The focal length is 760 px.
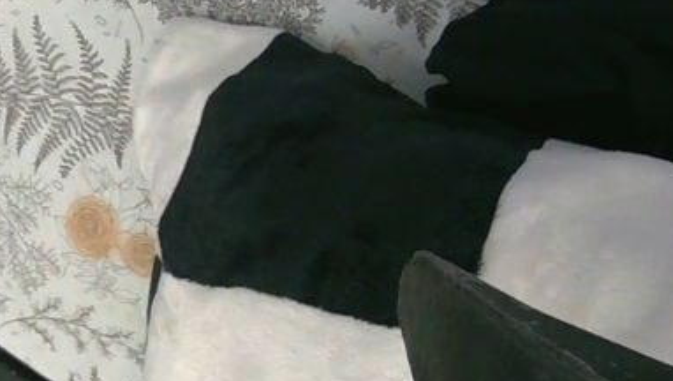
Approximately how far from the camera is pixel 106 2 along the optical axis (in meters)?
0.445

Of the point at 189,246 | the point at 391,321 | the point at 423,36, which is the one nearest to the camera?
the point at 391,321

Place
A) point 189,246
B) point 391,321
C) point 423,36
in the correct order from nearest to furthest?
1. point 391,321
2. point 189,246
3. point 423,36

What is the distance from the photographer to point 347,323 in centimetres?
26.4

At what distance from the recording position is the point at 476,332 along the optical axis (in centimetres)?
11.5

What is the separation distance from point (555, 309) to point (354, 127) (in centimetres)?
10.8

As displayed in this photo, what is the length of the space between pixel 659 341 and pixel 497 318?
0.140m

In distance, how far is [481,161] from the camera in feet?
0.936

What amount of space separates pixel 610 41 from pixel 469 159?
0.067 m

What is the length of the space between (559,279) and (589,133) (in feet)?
0.265

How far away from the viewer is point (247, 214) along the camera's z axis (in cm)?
29.9

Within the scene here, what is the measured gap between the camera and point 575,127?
0.309m

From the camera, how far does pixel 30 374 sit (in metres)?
0.500

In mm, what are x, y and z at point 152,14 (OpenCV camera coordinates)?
(-109, -104, 437)

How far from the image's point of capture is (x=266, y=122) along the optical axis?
327 mm

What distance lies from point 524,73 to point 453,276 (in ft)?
0.645

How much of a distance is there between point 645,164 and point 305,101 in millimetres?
134

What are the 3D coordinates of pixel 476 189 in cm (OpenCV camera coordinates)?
(4.6, -0.1, 27.3)

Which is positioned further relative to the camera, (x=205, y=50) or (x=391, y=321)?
(x=205, y=50)

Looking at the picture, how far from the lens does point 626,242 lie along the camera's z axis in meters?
0.248

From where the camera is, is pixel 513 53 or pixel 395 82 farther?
pixel 395 82

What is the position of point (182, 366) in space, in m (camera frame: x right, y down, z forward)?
(-0.061, 0.069, 0.295)
